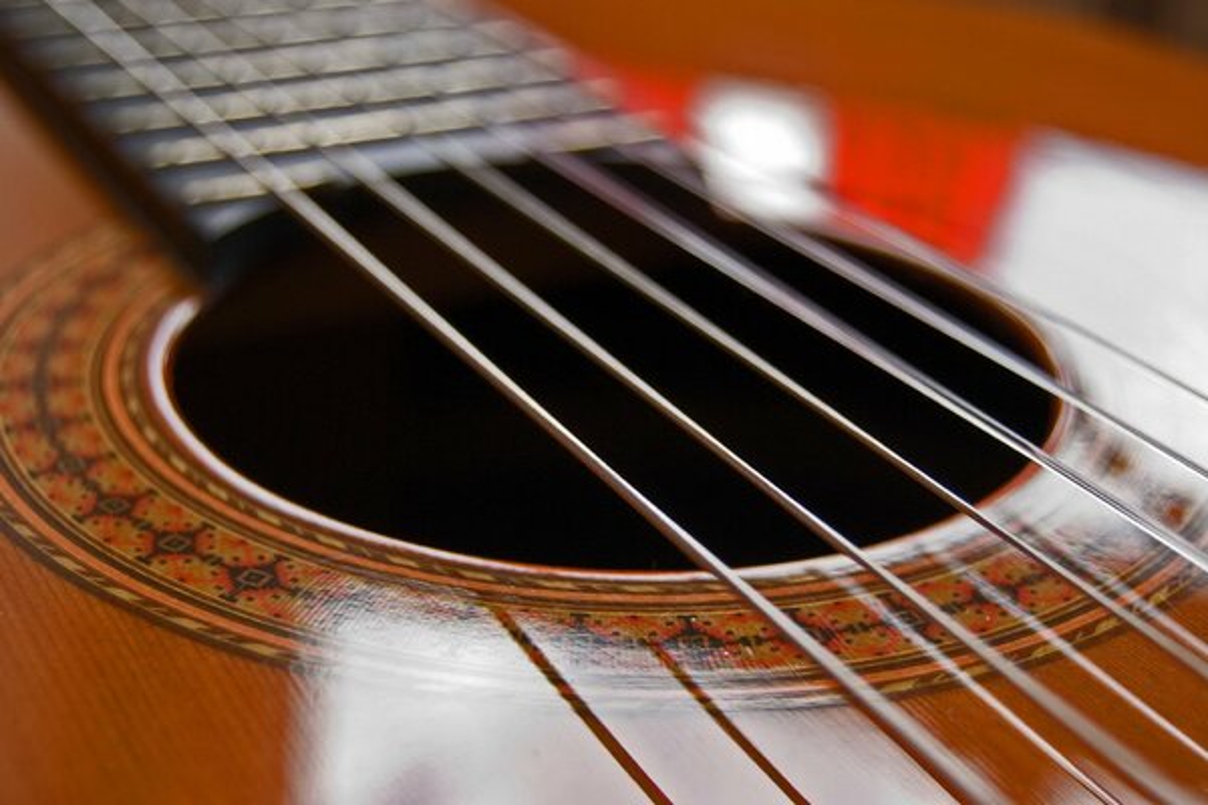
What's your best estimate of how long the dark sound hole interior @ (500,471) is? 9 cm
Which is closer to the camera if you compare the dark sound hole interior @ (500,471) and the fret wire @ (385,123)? The dark sound hole interior
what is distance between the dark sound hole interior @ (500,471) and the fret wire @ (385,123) 7 cm
